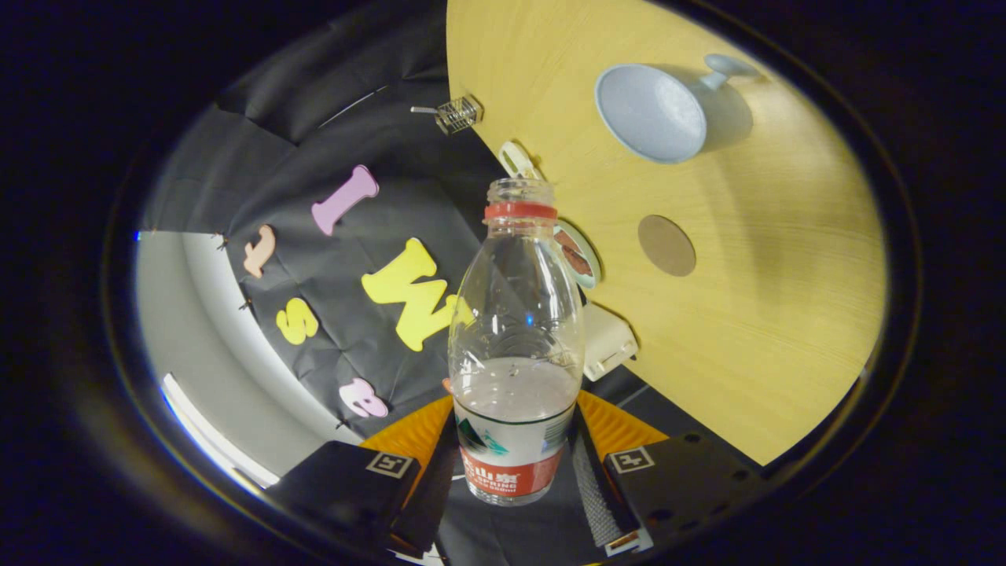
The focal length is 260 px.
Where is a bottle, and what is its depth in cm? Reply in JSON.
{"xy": [515, 343], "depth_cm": 9.1}
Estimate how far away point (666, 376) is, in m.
0.577
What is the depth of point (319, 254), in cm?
78.3
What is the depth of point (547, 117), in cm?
33.3
